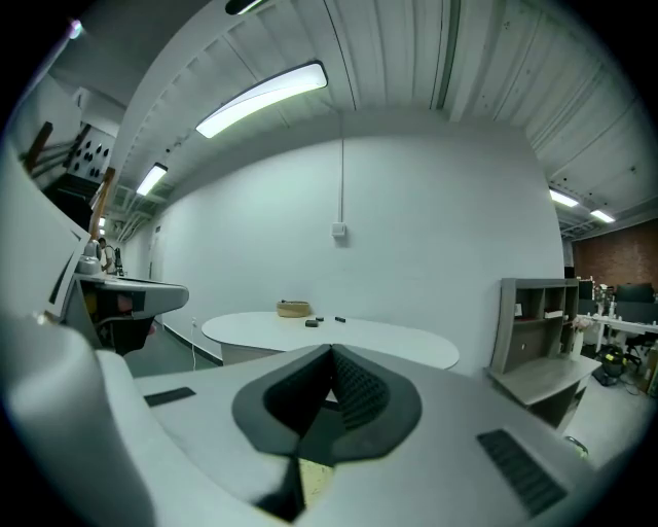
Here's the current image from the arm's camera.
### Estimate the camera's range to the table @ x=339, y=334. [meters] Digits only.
0.712

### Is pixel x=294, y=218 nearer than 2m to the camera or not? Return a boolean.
True

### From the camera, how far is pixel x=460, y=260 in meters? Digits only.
0.831

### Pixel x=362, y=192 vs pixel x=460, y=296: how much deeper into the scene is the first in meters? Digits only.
0.241

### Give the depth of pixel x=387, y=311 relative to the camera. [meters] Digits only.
0.931

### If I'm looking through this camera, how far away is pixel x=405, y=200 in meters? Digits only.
0.963

